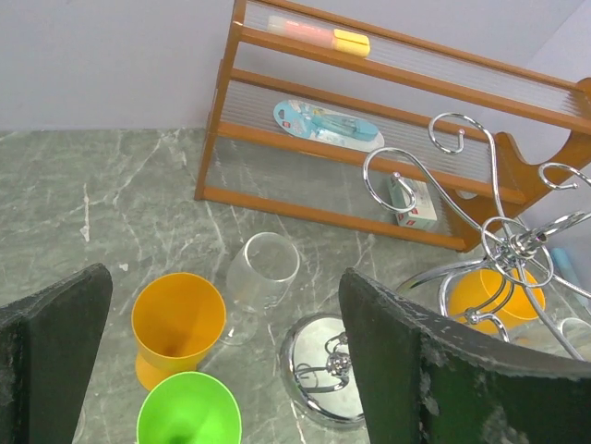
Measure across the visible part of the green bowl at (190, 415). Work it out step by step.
Real size ≈ 7.8 cm
Opposite edges: (141, 407), (237, 407)
Size in the image = 237 - 141 = 96 px
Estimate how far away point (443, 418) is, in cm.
7.2
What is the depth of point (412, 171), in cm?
55.5
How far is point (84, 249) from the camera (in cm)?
55.1
